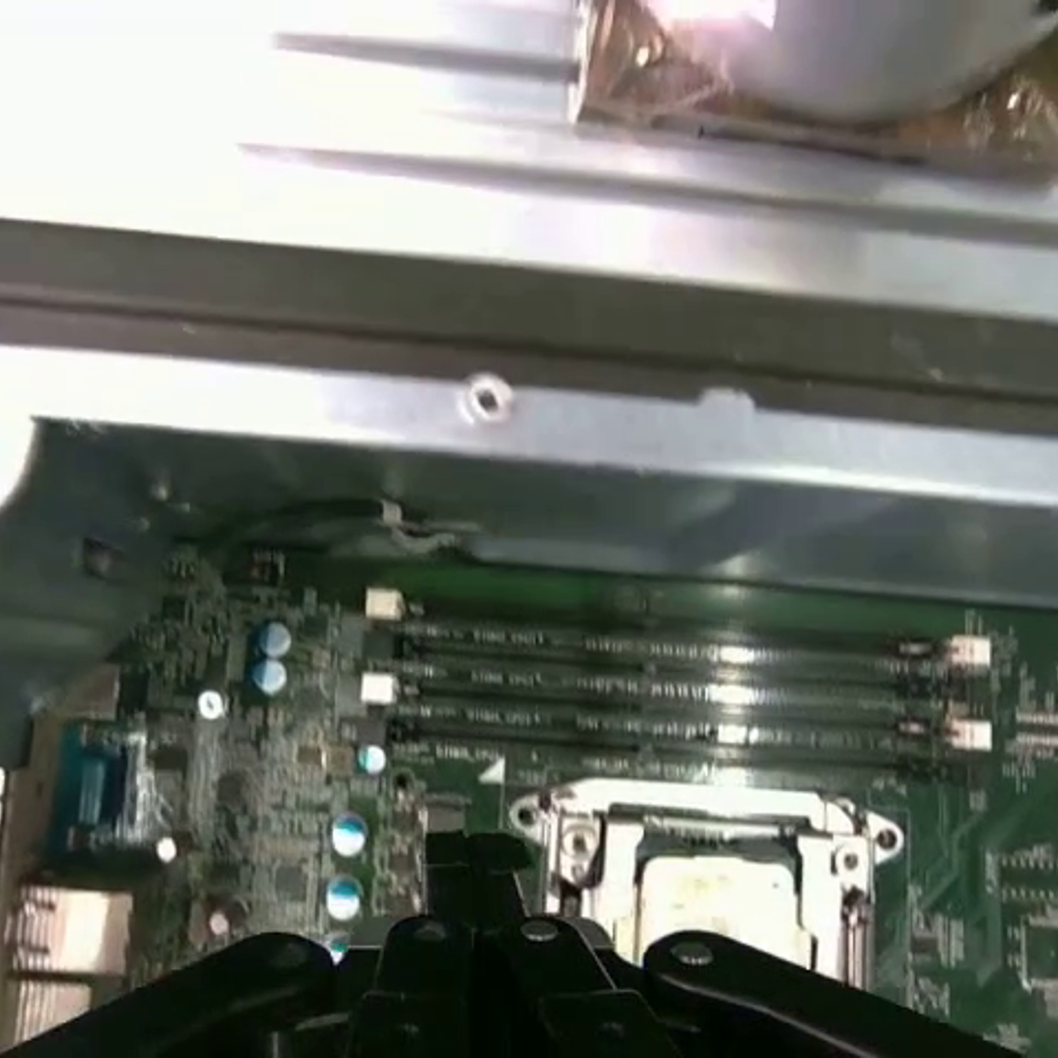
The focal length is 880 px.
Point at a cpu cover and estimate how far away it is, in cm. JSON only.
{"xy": [706, 801], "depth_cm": 22.2}
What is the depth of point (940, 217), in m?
0.278
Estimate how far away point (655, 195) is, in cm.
27.4
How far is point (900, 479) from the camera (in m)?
0.083
